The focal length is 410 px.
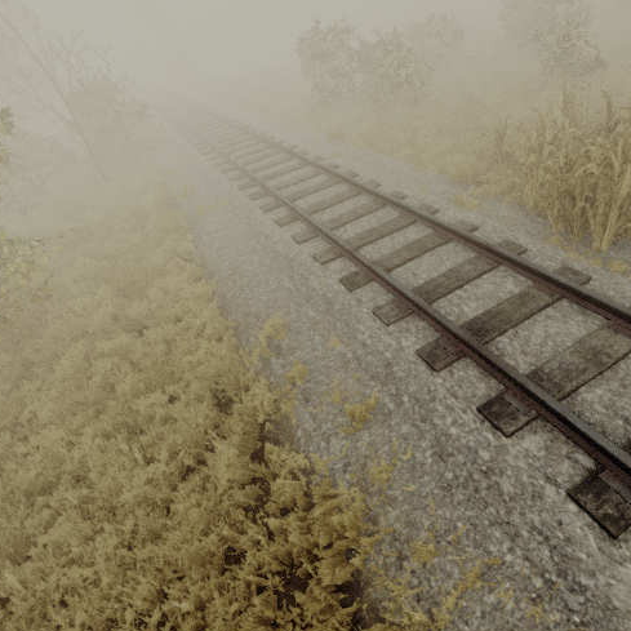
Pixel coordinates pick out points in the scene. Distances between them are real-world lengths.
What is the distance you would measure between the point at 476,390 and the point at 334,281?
2959 millimetres

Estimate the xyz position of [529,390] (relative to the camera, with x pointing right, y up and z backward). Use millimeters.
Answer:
(2048, -705, -3818)

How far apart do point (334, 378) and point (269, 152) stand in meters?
10.2

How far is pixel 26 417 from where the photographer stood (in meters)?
7.08

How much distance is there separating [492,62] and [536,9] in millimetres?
2487

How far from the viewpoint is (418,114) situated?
14073 mm

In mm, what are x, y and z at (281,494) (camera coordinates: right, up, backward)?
(-323, -1832, -4450)

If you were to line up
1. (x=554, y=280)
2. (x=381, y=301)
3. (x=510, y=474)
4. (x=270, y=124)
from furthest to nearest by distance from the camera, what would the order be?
(x=270, y=124)
(x=381, y=301)
(x=554, y=280)
(x=510, y=474)

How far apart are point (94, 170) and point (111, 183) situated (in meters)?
4.09

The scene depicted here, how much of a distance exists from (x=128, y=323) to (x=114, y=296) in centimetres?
124

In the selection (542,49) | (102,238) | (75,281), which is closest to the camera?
(75,281)

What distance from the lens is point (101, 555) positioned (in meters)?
4.44

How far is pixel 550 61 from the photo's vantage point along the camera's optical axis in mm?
13134

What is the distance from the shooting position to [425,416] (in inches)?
169

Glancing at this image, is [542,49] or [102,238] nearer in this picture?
[102,238]

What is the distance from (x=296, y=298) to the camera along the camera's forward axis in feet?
22.0

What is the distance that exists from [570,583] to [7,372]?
8.36 metres

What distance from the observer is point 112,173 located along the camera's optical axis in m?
17.2

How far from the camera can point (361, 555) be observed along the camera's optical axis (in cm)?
360

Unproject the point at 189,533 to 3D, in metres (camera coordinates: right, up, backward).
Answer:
(-1.17, -2.03, -4.17)

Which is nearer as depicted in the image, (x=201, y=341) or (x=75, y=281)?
(x=201, y=341)

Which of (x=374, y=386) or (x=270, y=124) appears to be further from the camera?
(x=270, y=124)

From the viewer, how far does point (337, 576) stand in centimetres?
355
